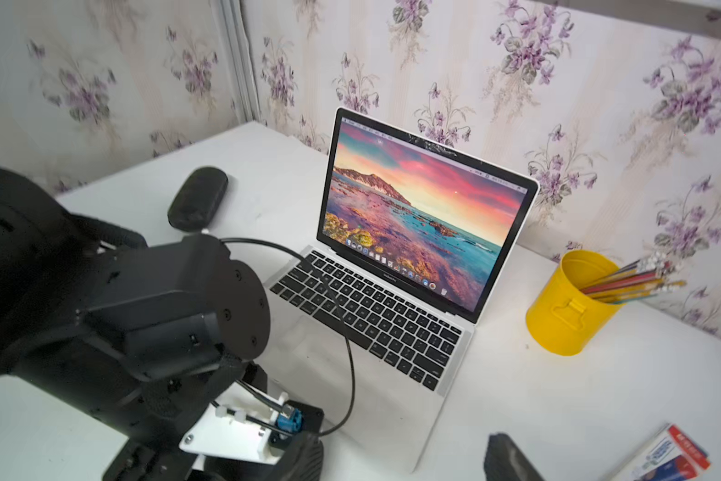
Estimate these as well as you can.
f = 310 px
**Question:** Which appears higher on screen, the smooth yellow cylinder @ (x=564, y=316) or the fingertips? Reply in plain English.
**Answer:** The smooth yellow cylinder @ (x=564, y=316) is higher in the picture.

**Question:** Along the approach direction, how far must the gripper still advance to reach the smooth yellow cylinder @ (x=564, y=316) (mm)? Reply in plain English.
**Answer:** The forward distance from the fingertips along the approach axis to the smooth yellow cylinder @ (x=564, y=316) is 277 millimetres.

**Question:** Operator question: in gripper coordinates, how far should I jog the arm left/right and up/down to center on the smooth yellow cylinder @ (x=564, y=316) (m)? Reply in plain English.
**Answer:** The sideways and vertical offset from the gripper's axis to the smooth yellow cylinder @ (x=564, y=316) is 0.215 metres to the right and 0.139 metres down.

